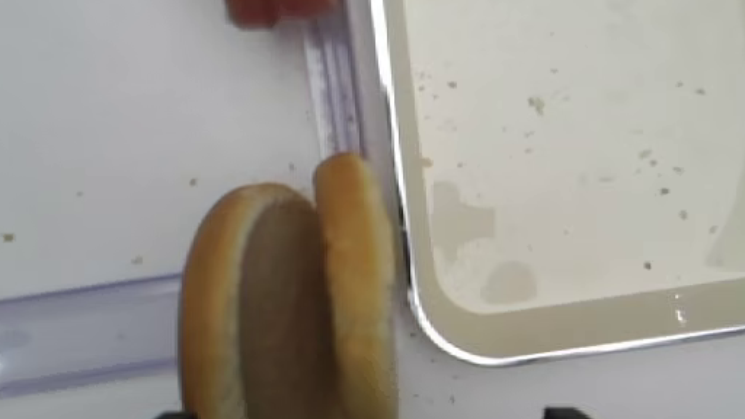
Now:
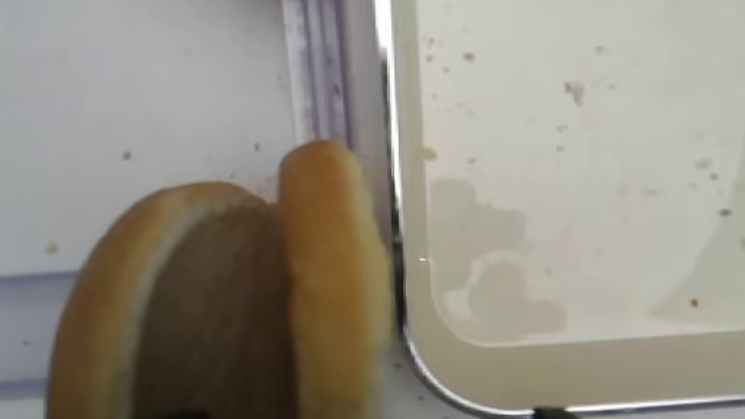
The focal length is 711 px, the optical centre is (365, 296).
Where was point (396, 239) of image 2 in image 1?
[402, 228]
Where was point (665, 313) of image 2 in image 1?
[626, 276]
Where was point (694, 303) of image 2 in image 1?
[648, 266]
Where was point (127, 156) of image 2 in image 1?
[192, 182]
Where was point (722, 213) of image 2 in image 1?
[662, 191]
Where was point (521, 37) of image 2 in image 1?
[489, 66]
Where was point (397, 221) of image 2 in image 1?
[403, 215]
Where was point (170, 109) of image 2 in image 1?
[222, 143]
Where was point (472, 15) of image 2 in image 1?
[449, 53]
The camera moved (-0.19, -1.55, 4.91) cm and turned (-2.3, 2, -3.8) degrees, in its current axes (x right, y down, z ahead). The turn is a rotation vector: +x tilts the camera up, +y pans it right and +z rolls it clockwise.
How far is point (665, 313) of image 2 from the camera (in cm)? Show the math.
Same point in image 1: (626, 276)
Lens distortion: small
Corrected for the turn = (626, 276) rotated by (2.3, -2, 3.8) degrees = (600, 264)
Shift in x = 600 - 665 = -65 px
Pixels from centre = 600 - 365 = 235 px
Depth = (focal length * move right - pixels from centre * move ahead) / shift = (711 * (-0.19) - 235 * 4.91) / (-65) = (-135.09 - 1153.85) / (-65) = -1288.94 / (-65) = 19.8 cm
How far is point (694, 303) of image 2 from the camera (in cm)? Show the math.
Same point in image 1: (648, 266)
Lens distortion: small
Corrected for the turn = (648, 266) rotated by (2.3, -2, 3.8) degrees = (622, 256)
Shift in x = 622 - 694 = -72 px
Pixels from centre = 622 - 365 = 257 px
Depth = (focal length * move right - pixels from centre * move ahead) / shift = (711 * (-0.19) - 257 * 4.91) / (-72) = (-135.09 - 1261.87) / (-72) = -1396.96 / (-72) = 19.4 cm
